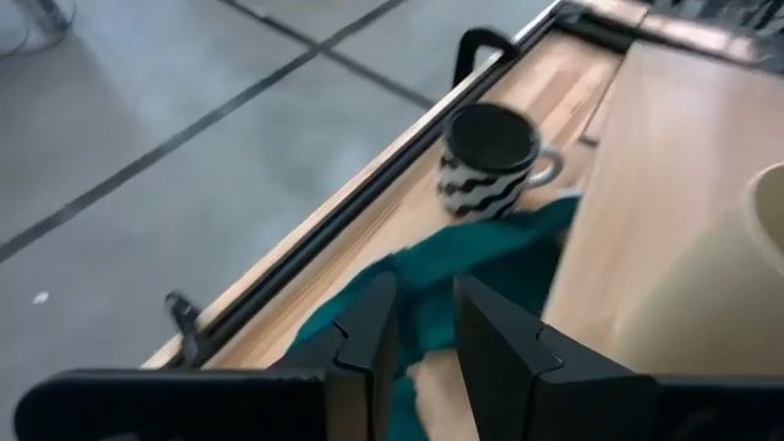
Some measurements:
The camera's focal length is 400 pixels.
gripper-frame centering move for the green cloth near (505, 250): Right 3.7 in, down 3.9 in
